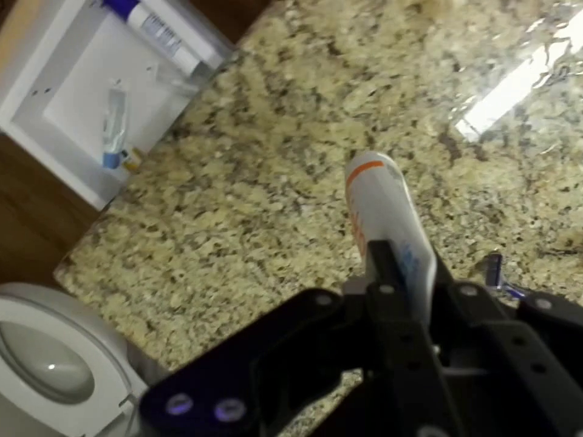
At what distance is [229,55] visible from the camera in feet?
1.297

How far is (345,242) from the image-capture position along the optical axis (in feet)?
1.430

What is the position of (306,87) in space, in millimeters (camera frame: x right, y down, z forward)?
(13, -115, 389)

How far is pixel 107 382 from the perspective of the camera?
1176 millimetres

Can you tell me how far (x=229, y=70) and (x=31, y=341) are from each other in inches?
43.77

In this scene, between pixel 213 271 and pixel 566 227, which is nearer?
pixel 566 227

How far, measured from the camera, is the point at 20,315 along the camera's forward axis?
1118 millimetres

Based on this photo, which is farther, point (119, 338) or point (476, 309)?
point (119, 338)

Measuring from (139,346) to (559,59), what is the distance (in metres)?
0.514

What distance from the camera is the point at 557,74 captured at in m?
0.346

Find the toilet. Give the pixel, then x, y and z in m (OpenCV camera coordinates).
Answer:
(47, 358), at (-0.640, 0.369, 1.226)

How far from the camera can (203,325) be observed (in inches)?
19.89

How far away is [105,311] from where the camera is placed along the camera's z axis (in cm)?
52.2

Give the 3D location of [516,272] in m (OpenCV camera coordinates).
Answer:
(0.217, 0.052, 0.414)

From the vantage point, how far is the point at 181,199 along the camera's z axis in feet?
1.484

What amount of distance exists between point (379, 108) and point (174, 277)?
0.908 feet

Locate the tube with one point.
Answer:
[383,199]

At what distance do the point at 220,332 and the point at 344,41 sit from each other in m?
0.331
